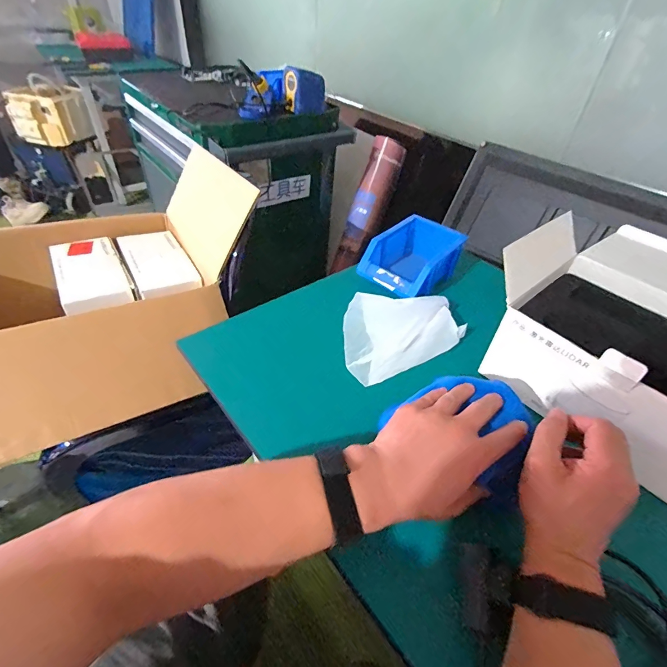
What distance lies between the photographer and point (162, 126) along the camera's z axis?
1.243 meters

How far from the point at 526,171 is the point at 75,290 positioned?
1.027 metres

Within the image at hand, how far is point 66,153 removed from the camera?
2.046 meters

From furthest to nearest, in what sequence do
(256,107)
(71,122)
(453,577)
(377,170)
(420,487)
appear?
(71,122) > (377,170) > (256,107) > (453,577) > (420,487)

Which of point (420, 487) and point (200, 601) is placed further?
point (420, 487)

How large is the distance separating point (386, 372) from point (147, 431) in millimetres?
555

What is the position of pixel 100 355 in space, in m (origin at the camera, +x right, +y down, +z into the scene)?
(-0.375, 0.035, 0.605)

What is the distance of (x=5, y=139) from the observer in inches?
78.97

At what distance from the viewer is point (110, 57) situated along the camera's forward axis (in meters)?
2.088

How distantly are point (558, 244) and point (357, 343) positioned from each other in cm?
31.4

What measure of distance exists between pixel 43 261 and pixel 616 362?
107.5cm

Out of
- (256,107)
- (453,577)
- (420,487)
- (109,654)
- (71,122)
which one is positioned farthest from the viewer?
(71,122)

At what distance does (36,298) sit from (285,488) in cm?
79.0

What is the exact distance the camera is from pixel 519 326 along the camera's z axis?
46.9 centimetres

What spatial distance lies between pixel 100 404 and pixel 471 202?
37.57 inches

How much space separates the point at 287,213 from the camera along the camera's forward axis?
1177mm

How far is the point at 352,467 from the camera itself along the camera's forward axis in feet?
0.991

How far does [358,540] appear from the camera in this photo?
0.397m

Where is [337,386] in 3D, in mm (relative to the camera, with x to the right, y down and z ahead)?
(6, 76, 541)

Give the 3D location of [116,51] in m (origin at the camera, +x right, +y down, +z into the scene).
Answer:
(-1.189, -1.546, 2.066)

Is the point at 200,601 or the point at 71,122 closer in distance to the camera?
the point at 200,601

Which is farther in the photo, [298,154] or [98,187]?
[98,187]

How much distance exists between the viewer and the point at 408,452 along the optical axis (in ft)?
1.070
